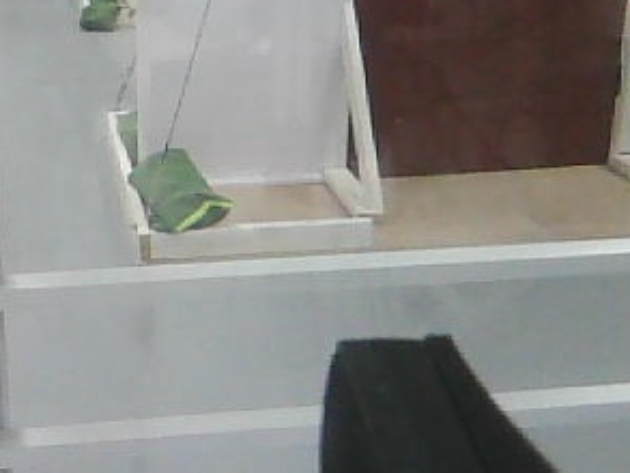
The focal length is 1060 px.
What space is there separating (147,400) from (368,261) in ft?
0.350

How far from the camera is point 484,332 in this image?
0.434 m

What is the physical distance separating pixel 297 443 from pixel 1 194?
6.15 inches

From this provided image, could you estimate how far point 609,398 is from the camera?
0.458 meters

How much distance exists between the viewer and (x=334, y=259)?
446mm

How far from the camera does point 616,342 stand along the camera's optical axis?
1.471ft

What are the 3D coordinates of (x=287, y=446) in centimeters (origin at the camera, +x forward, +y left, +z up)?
(43.4, 1.2, -8.2)

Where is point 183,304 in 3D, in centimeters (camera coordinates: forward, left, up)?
(44.3, 5.4, -2.8)

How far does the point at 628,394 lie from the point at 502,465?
1.245 ft

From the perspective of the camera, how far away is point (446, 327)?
1.408ft

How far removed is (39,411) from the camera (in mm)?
402

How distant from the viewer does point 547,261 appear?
1.436 ft

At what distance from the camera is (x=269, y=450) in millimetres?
437

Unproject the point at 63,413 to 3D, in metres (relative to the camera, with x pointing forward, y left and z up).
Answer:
(0.407, 0.096, -0.068)

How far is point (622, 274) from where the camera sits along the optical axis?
0.437 meters
